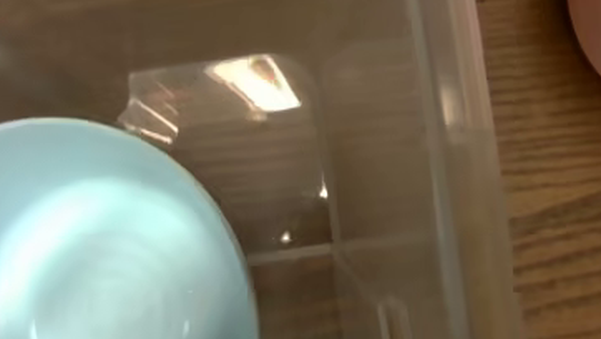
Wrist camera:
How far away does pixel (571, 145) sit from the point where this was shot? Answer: That's 20.0 cm.
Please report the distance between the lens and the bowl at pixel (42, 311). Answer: Depth: 17.3 cm.
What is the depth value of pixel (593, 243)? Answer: 19.5 cm or so.
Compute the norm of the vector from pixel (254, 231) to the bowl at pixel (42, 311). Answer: The distance is about 7.7 cm.
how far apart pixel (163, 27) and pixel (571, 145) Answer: Estimated: 16.0 cm.
